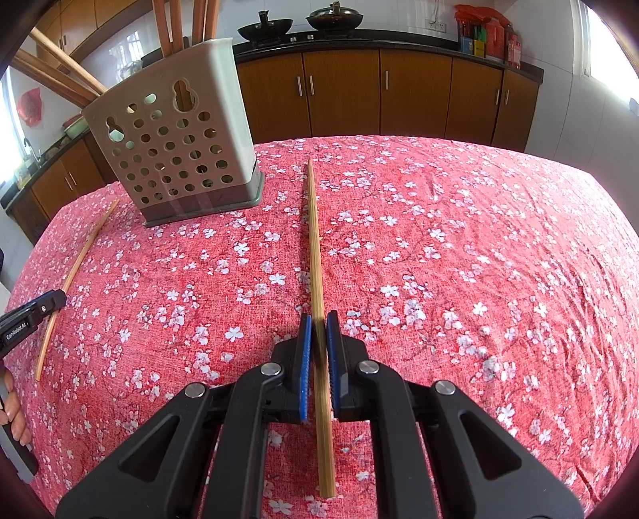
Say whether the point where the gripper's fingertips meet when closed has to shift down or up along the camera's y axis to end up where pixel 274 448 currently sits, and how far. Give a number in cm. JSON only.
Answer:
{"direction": "down", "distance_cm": 5.3}

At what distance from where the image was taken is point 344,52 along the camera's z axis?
0.872 m

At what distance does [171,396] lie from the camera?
10.6 centimetres

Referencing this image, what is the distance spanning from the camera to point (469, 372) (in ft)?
0.339

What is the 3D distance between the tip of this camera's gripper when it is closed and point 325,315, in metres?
0.009

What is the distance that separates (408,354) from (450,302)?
43mm

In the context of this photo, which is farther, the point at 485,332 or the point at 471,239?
the point at 471,239

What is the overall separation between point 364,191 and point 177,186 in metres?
0.164

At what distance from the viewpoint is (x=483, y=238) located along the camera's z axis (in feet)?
0.536

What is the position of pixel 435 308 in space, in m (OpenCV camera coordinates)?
(0.068, 0.028, 0.131)

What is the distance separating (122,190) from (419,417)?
437 mm

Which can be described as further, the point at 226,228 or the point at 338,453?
the point at 226,228

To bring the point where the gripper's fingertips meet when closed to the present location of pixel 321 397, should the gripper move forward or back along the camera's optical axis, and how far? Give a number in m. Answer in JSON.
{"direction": "back", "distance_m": 0.026}

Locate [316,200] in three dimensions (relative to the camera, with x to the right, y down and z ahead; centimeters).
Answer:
(-0.2, -5.0, 20.5)

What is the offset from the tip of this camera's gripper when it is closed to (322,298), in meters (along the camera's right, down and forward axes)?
(0.001, -0.014, 0.011)

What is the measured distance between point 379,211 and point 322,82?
1.168 metres

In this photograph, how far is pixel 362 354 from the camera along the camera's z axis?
9.0 cm

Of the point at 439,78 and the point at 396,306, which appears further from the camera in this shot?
the point at 439,78

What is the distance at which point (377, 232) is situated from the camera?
0.174m

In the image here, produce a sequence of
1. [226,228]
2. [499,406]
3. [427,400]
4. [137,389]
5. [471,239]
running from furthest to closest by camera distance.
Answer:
[226,228]
[471,239]
[137,389]
[499,406]
[427,400]

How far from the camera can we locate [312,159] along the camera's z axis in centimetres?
25.0

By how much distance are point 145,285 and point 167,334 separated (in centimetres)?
5.7

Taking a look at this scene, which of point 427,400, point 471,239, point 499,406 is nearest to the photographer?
point 427,400

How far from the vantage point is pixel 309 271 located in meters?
0.157

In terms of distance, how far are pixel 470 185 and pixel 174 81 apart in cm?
27.3

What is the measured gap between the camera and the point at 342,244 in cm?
17.0

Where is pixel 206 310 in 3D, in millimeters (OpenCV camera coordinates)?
(-71, 32, 143)
